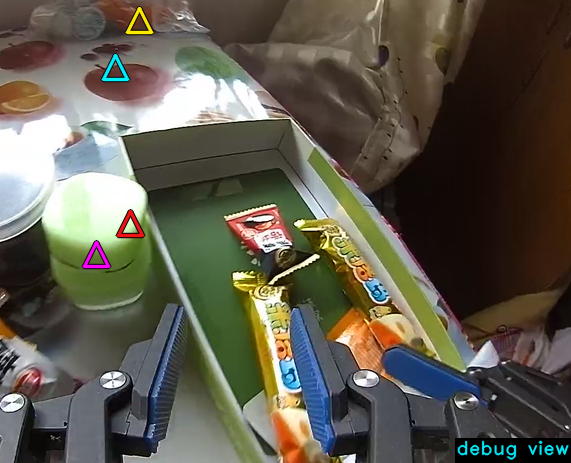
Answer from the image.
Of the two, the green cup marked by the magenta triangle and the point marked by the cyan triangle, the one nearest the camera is the green cup marked by the magenta triangle.
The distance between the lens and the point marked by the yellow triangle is 0.372 m.
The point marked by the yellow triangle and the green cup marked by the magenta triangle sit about 0.399 m from each other.
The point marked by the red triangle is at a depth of 0.141 m.
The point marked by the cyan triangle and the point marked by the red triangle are 0.279 m apart.
